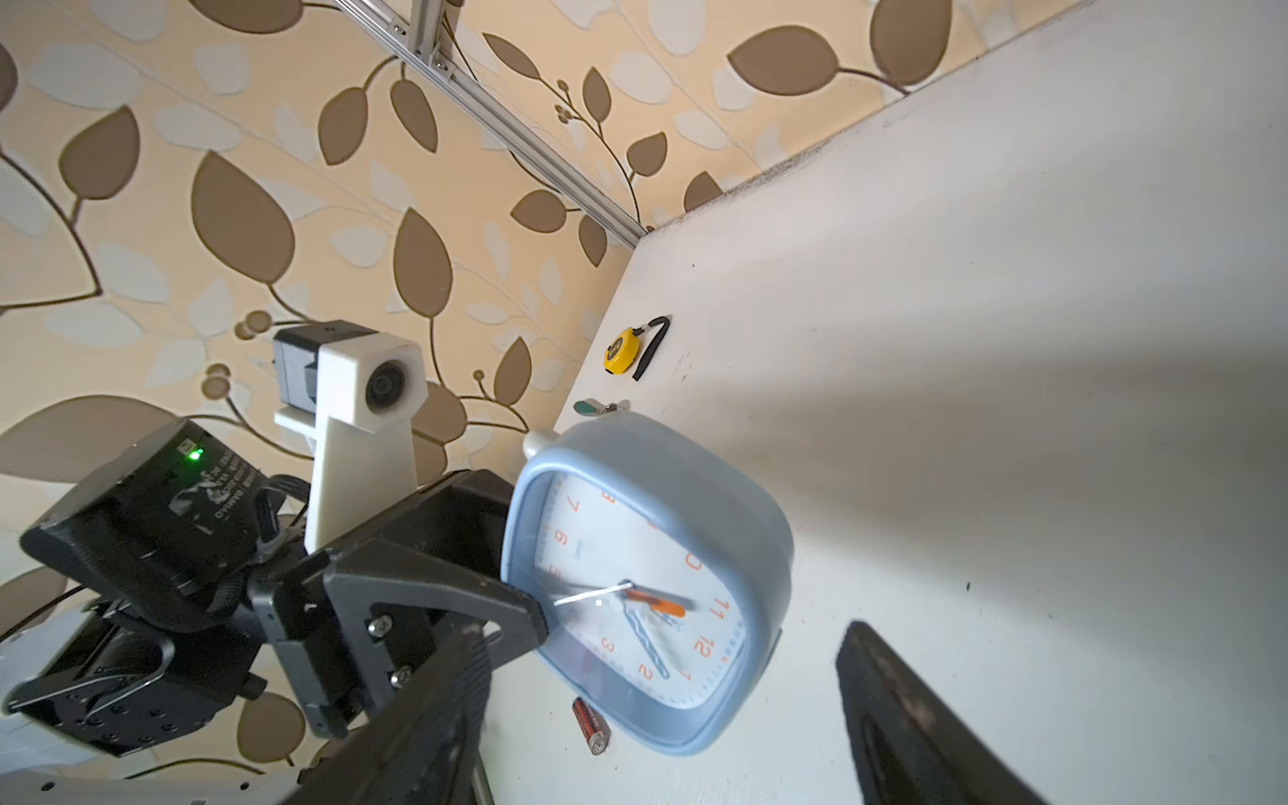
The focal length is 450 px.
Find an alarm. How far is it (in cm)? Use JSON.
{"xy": [651, 546], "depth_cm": 14.0}
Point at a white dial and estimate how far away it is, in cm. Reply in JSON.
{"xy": [664, 630], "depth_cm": 14.7}
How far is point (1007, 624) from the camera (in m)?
0.20
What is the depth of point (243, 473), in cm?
20.9
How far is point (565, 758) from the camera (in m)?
0.39
